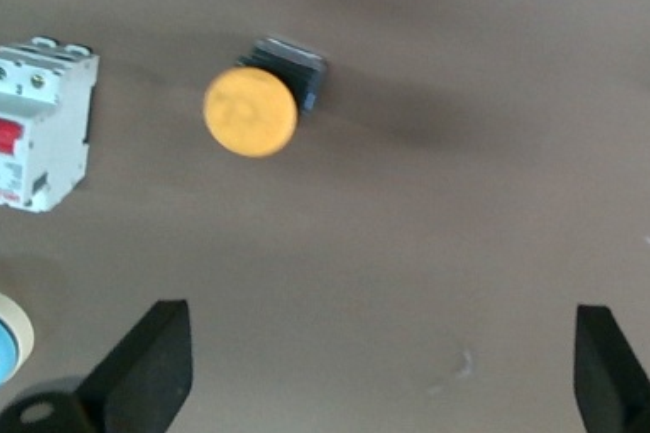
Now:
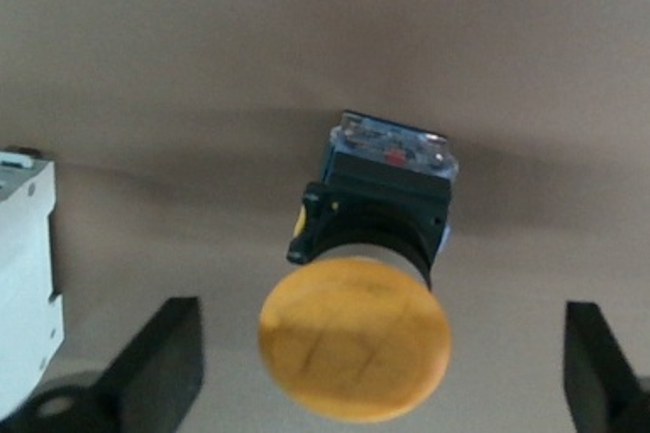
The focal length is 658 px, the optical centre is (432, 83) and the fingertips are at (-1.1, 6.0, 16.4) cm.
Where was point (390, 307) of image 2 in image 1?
[265, 88]
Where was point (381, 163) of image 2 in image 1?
[281, 57]
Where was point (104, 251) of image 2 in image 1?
[119, 115]
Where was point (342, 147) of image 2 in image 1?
[260, 47]
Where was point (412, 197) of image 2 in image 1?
[293, 70]
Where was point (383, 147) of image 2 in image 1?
[284, 53]
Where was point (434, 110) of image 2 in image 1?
[317, 41]
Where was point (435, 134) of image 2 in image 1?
[317, 55]
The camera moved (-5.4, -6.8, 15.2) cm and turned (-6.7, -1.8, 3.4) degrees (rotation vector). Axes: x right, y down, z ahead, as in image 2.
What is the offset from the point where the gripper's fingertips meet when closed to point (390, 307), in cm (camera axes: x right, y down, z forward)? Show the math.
Same point in image 1: (265, 88)
Lens distortion: small
With the camera's turn undone = (265, 88) rotated by (6.7, 1.8, -3.4) degrees = (284, 20)
Disparity in y = 20 - 307 = -287 px
Pixels from centre = 20 - 83 = -63 px
Depth = (focal length * move down - pixels from centre * move ahead) / disparity = (658 * (-6.8) - (-63) * 15.2) / (-287) = (-4474.4 - (-957.6)) / (-287) = -3516.8 / (-287) = 12.3 cm
Right of the camera = (x - centre x) * depth / focal length = (390 - 432) * 12.3 / 658 = -0.8 cm
Down from the camera = (y - centre y) * depth / focal length = (307 - 83) * 12.3 / 658 = 4.2 cm
From the fingertips = (right, down, depth) - fingertips = (-0.8, 4.2, 12.3) - (-1.1, 6.0, 16.4) = (0.3, -1.8, -4.1) cm
Is that point where the fingertips would close? no
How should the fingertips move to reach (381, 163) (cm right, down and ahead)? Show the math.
Same point in image 1: (281, 57)
Lens distortion: small
With the camera's turn undone = (281, 57) rotated by (6.7, 1.8, -3.4) degrees = (298, -12)
Disparity in y = -12 - 163 = -175 px
Pixels from centre = -12 - 83 = -95 px
Depth = (focal length * move down - pixels from centre * move ahead) / disparity = (658 * (-6.8) - (-95) * 15.2) / (-175) = (-4474.4 - (-1444)) / (-175) = -3030.4 / (-175) = 17.3 cm
Right of the camera = (x - centre x) * depth / focal length = (381 - 432) * 17.3 / 658 = -1.3 cm
Down from the camera = (y - centre y) * depth / focal length = (163 - 83) * 17.3 / 658 = 2.1 cm
From the fingertips = (right, down, depth) - fingertips = (-1.3, 2.1, 17.3) - (-1.1, 6.0, 16.4) = (-0.2, -3.9, 0.9) cm
Is that point where the fingertips would close? no
